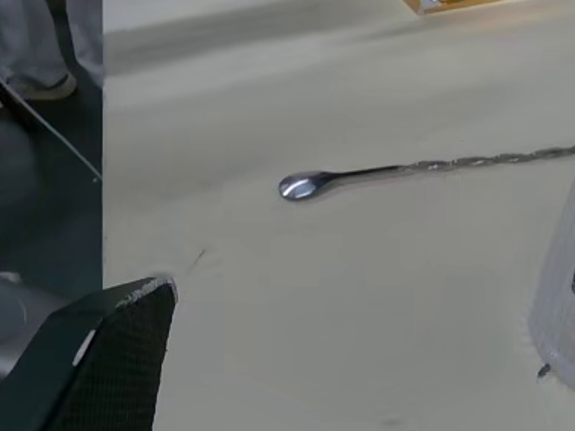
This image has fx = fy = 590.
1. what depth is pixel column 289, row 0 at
Approx. 44.2 centimetres
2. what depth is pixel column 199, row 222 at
Approx. 28.4 centimetres
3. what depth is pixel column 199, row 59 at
Approx. 38.9 centimetres
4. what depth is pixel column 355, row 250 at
Approx. 26.3 centimetres
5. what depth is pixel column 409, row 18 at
Approx. 41.4 centimetres
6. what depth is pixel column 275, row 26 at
Approx. 41.6 centimetres
